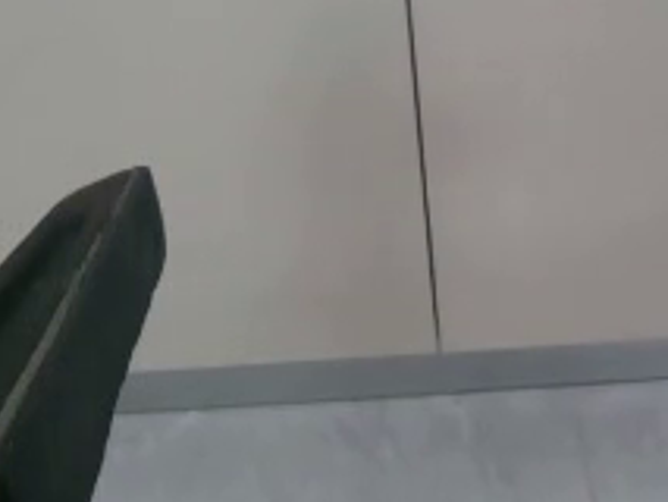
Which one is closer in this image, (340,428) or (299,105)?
(299,105)

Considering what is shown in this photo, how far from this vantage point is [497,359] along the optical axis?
95.6cm

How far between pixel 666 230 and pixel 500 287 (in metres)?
0.142

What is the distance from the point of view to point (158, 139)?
74.1 centimetres

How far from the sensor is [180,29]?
0.681m

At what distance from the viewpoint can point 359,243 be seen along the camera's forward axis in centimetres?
80.0

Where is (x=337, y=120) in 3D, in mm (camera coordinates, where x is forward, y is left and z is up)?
(724, -3, 92)

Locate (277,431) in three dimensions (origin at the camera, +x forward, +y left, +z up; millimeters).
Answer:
(993, 52, -173)

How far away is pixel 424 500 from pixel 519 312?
0.197 metres

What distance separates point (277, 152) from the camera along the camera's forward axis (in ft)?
2.445

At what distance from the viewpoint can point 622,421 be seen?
939mm

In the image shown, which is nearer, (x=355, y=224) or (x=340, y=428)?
(x=355, y=224)

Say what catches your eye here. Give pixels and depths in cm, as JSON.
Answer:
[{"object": "double doors", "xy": [412, 14], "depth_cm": 66.5}]

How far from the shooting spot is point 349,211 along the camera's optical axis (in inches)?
30.64

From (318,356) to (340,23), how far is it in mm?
320

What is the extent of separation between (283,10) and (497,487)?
472 mm

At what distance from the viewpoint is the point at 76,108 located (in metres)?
0.726
